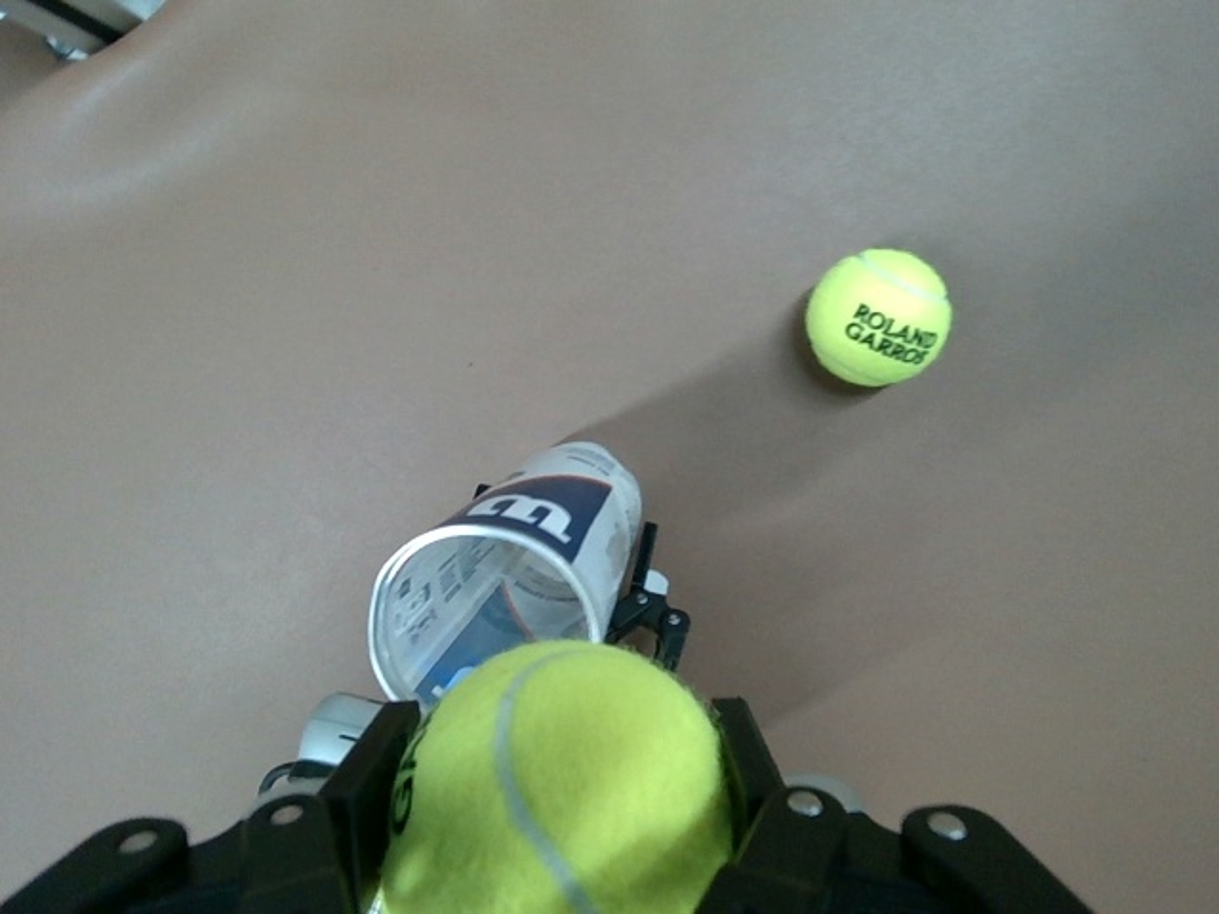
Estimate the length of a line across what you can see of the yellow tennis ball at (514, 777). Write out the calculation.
Physical span ≈ 5.2 cm
Edge pixels: (399, 777), (724, 777)
Span in the image = 724 - 399 = 325 px
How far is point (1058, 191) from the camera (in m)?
0.385
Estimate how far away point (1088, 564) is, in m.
0.413
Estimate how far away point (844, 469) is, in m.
0.419
